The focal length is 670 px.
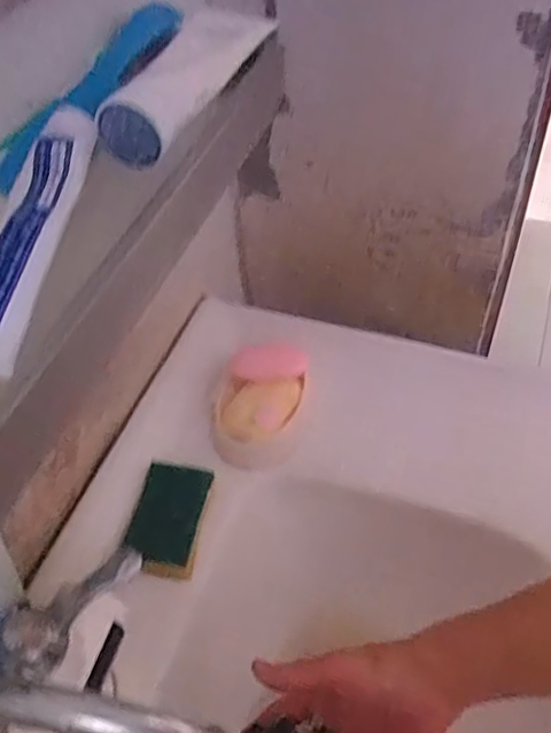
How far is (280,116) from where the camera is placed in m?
0.634

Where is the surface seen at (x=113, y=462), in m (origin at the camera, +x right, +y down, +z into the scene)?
(-0.146, 0.087, 0.598)

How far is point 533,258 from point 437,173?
3.921ft

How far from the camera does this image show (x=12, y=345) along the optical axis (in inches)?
11.62

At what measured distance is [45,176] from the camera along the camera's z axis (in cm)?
34.3

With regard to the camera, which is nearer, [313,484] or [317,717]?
[317,717]

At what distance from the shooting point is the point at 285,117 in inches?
24.89

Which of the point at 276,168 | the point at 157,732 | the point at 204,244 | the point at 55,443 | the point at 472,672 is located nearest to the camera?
the point at 157,732

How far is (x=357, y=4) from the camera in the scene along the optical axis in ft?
1.748

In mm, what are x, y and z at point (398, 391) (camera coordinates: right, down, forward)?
(125, 25, 678)

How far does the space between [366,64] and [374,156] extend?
3.57 inches

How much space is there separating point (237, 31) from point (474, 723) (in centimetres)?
52.0

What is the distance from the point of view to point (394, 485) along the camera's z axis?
0.631 meters

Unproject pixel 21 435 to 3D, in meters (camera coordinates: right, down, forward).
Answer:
(-0.196, 0.053, 0.511)

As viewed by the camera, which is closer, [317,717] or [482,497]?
[317,717]

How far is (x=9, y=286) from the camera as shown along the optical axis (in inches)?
12.09

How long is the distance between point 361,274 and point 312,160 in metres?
0.151

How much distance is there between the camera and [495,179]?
1.990 ft

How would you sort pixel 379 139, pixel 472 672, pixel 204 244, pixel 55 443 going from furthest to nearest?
pixel 204 244 > pixel 379 139 > pixel 55 443 > pixel 472 672

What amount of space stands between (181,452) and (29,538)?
6.09 inches

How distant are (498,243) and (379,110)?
181 mm

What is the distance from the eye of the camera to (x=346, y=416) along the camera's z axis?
0.659 metres

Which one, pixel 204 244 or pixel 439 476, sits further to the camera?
pixel 204 244
